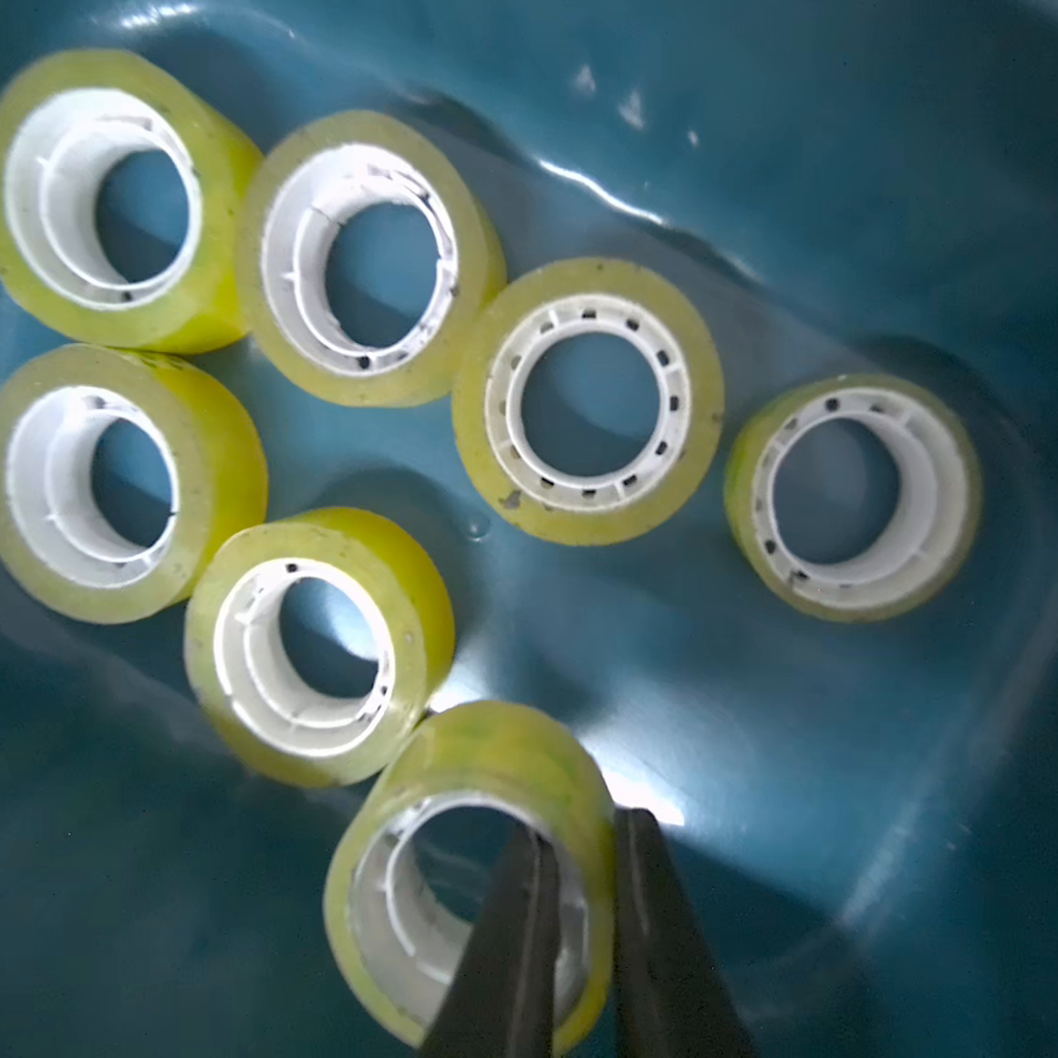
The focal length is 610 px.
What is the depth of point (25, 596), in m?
0.14
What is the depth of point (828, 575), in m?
0.11
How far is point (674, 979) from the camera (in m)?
0.07
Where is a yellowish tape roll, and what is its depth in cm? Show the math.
Location: (353, 162)
Edges: (300, 386), (426, 139)
Size in pixels = √((426 − 300)² + (386 − 139)²) = 277 px
Physical size ≈ 4.5 cm
Depth = focal length × physical size ÷ size in pixels = 610 × 4.5 ÷ 277 = 9.9 cm
